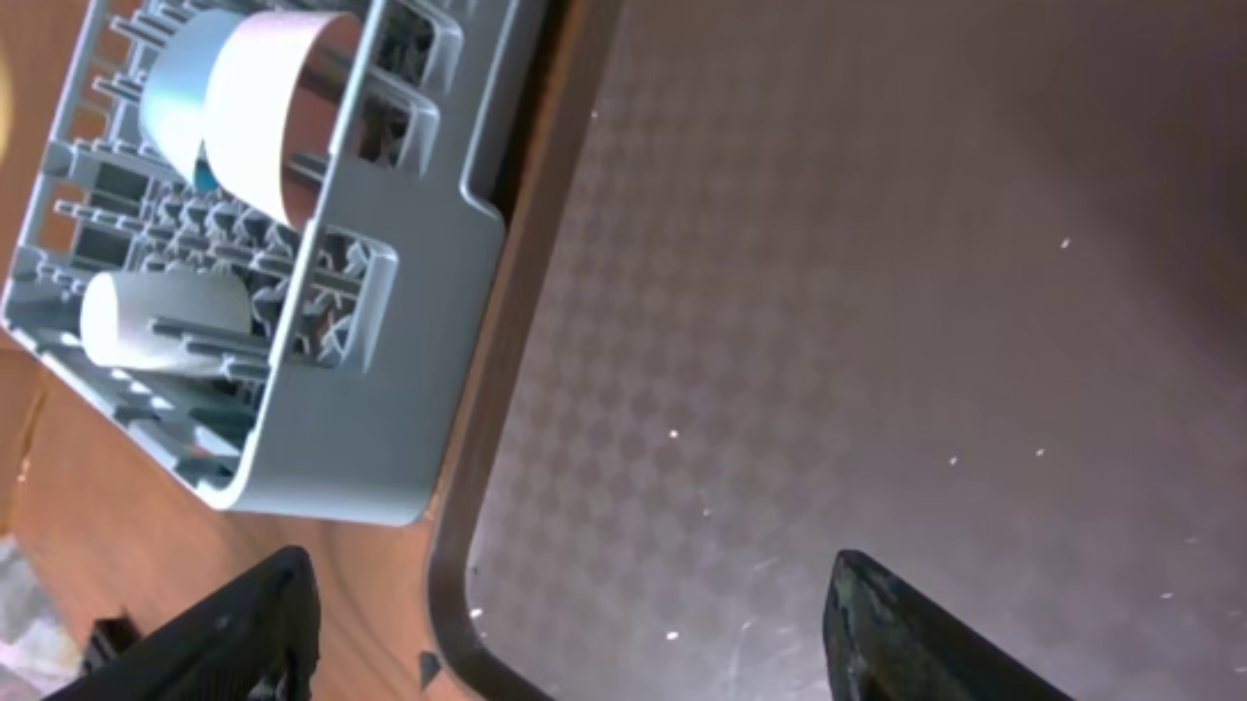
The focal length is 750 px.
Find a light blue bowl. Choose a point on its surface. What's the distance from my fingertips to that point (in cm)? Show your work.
Where the fingertips would meet: at (560, 615), depth: about 9.5 cm
Light blue bowl: at (173, 95), depth: about 42.7 cm
Ahead = object depth - fingertip depth = 42.7 - 9.5 = 33.2 cm
Right of the fingertips: about -22.4 cm
Down from the fingertips: about -17.8 cm
Straight-line distance = sqrt(ahead^2 + right^2 + down^2) = sqrt(33.2^2 + (-22.4)^2 + (-17.8)^2) = 43.8 cm
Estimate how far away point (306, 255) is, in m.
0.317
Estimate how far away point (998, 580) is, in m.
0.215
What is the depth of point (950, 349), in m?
0.236
